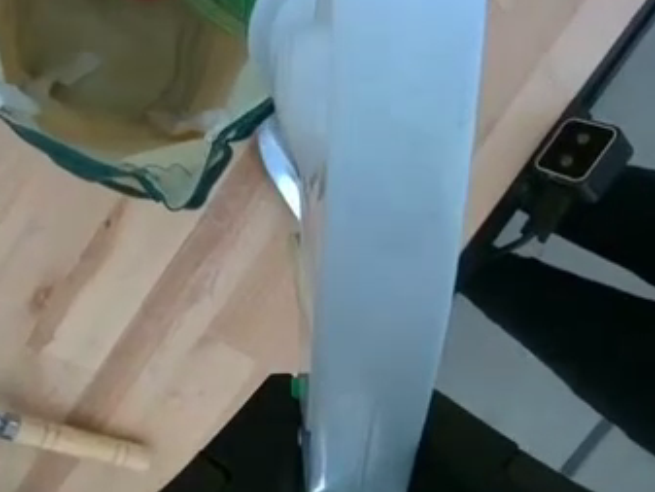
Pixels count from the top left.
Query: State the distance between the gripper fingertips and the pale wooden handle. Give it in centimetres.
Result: About 30.9 cm
